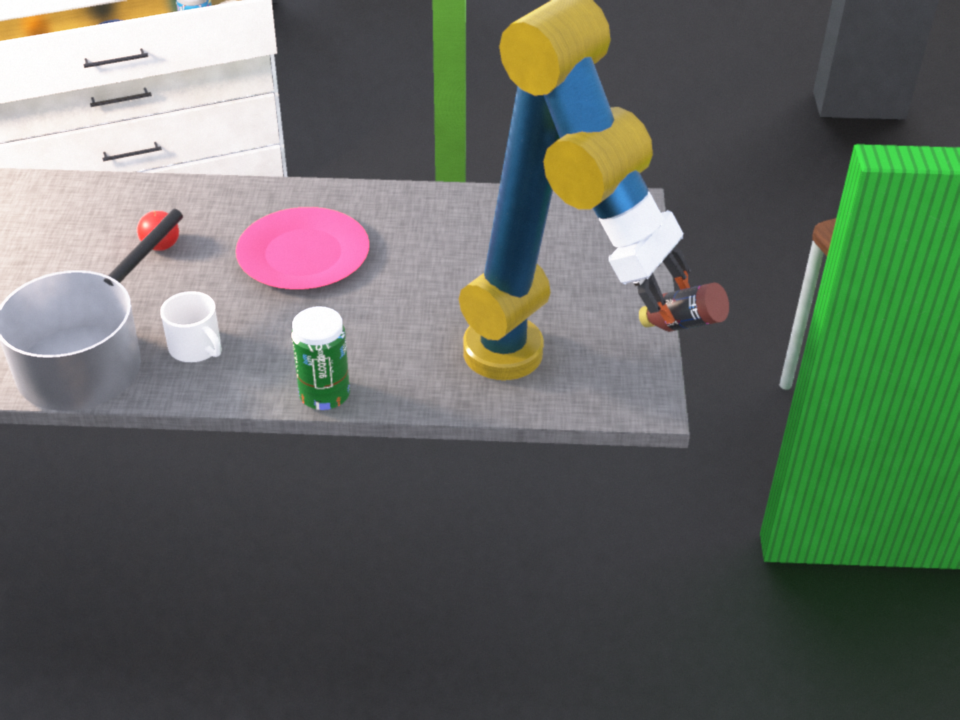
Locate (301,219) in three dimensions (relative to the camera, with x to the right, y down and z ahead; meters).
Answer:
(-0.319, -0.251, 2.339)

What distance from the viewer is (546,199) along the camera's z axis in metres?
1.834

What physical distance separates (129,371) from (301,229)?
452 millimetres

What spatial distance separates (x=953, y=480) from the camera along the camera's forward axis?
2.507 m

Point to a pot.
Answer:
(74,326)

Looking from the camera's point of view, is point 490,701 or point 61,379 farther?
point 490,701

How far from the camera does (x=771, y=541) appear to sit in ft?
8.699

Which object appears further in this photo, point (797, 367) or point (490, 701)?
point (797, 367)

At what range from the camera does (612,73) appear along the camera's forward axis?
13.495ft

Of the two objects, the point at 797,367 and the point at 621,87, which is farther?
the point at 621,87

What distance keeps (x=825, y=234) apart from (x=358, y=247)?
1059 millimetres

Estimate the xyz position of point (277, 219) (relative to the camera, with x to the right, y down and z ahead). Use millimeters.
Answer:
(-361, -251, 2334)

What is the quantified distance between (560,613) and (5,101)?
1741mm

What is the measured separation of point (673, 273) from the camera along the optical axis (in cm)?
177.6

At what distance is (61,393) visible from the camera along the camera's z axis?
6.464 ft

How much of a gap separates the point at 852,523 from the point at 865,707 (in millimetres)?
360

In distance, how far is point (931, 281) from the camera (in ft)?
7.147

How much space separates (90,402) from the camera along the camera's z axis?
199.6cm

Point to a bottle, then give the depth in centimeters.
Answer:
(690,308), 172.8 centimeters
